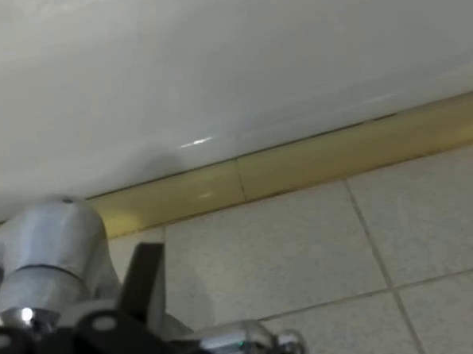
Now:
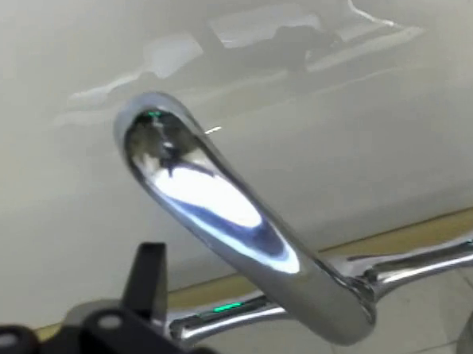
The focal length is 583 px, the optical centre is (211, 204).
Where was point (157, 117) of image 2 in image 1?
moved
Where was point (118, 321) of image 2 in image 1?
on the gripper
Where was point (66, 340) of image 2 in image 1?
on the gripper
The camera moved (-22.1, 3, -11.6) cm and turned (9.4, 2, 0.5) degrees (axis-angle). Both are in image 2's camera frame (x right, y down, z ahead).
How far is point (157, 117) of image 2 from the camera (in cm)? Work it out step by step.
Match in image 1: it moved, so can't triangulate
Depth by eye: about 18.8 cm
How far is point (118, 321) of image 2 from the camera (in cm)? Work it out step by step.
Match in image 1: it moves with the camera, so can't triangulate
Depth by eye: about 11.5 cm
